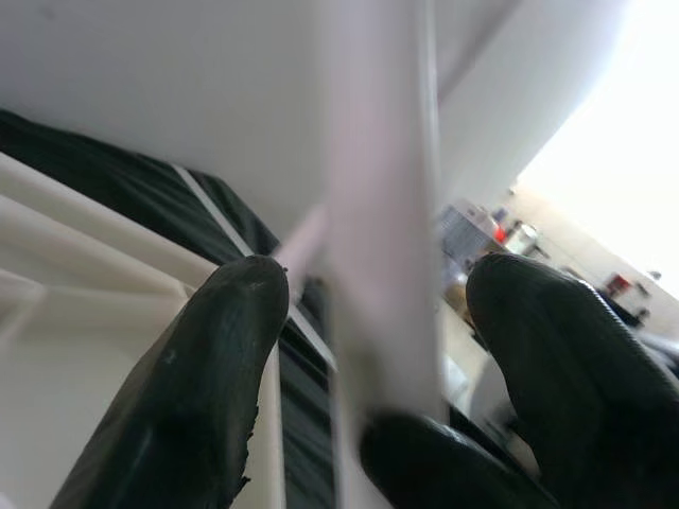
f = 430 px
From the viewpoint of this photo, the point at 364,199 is 4.3 in away.
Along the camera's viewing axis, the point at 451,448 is 3.2 in out.
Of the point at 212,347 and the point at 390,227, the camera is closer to the point at 212,347.
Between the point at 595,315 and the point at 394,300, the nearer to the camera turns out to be the point at 595,315.
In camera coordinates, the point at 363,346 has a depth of 4.0 in.
